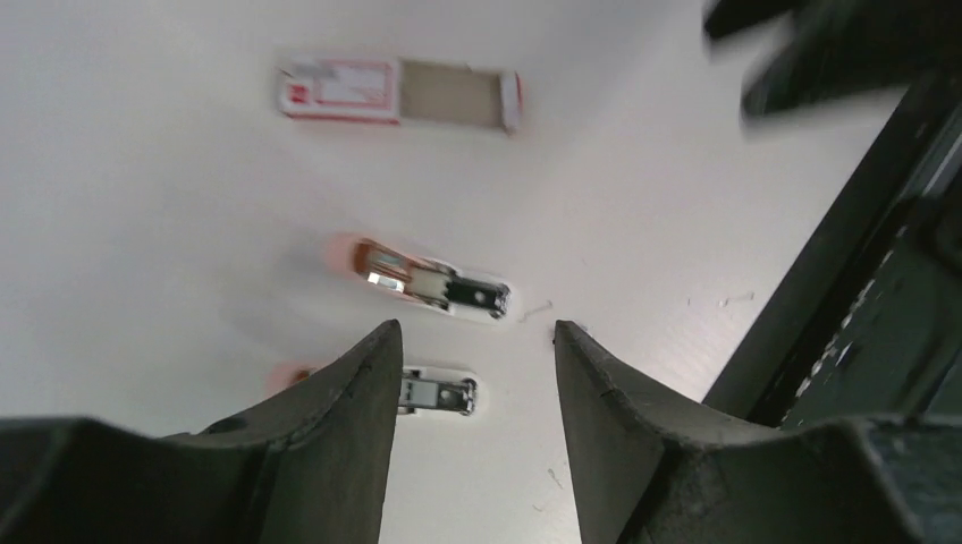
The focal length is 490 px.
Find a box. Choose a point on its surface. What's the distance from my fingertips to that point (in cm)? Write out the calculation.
Where the fingertips would meet: pixel (478, 333), depth ~ 14.9 cm
Box: pixel (338, 87), depth ~ 28.2 cm
Forward = object depth - fingertip depth = 28.2 - 14.9 = 13.3 cm
Right of the fingertips ~ -8.3 cm
Down from the fingertips ~ -12.6 cm
Total distance = sqrt(forward**2 + right**2 + down**2) = sqrt(13.3**2 + (-8.3)**2 + (-12.6)**2) = 20.1 cm
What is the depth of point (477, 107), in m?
0.295
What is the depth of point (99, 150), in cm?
28.9
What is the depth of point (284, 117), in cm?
29.5
